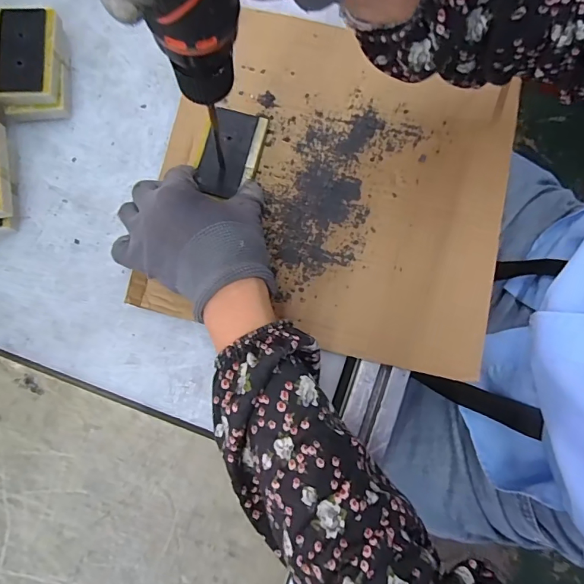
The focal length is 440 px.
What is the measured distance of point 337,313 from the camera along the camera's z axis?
0.36 metres

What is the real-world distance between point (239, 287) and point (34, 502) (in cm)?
24.1

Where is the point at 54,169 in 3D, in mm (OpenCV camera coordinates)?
(-210, -109, 378)

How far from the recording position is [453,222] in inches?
14.73

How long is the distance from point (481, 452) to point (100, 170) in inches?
16.99

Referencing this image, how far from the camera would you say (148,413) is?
35.4cm

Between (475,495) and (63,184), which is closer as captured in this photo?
(63,184)

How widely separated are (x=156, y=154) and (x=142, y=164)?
1.5cm

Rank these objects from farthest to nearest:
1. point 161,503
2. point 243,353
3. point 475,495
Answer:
point 475,495 → point 161,503 → point 243,353

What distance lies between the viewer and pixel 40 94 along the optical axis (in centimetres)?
35.4

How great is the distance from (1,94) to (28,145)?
0.04 metres

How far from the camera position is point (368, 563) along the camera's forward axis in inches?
8.68

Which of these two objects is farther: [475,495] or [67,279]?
[475,495]

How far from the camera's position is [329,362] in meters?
0.36

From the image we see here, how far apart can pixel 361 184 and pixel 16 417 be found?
34.3 centimetres

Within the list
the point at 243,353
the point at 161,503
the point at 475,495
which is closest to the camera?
the point at 243,353

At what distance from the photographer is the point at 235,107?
39.0 cm

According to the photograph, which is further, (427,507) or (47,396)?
(427,507)

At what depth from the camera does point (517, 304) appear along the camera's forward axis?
0.42 meters

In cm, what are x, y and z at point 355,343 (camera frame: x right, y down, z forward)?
(5.1, 4.2, 36.1)

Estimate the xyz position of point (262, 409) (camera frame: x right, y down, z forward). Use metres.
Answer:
(-0.018, 0.068, 0.259)

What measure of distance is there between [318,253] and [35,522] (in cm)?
30.7

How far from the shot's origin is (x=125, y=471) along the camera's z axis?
346 mm
